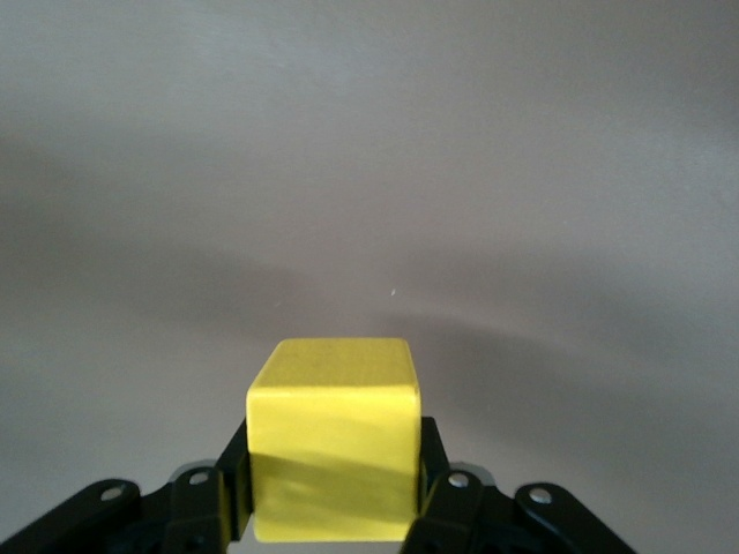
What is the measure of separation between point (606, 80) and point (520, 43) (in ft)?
0.173

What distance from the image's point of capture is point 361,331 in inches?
12.02

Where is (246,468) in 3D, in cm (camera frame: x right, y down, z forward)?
(-3.8, 5.7, 13.4)

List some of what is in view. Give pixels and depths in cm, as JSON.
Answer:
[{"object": "block", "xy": [335, 455], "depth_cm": 12.9}]

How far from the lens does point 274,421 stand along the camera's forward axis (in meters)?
0.128

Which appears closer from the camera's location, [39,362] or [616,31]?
[616,31]

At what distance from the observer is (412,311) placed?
297 millimetres

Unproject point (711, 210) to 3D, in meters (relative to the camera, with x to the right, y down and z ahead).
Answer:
(0.199, -0.040, 0.259)

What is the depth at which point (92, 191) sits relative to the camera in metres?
0.301

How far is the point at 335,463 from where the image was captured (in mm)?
130

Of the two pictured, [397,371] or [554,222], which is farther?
[554,222]

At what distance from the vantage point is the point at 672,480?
0.308 m

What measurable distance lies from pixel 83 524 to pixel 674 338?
0.316 metres

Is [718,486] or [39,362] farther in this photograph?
[39,362]

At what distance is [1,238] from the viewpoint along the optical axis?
1.046 feet

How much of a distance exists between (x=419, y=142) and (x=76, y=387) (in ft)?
1.044

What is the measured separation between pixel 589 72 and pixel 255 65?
7.59 inches

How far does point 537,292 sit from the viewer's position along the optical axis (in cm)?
28.4
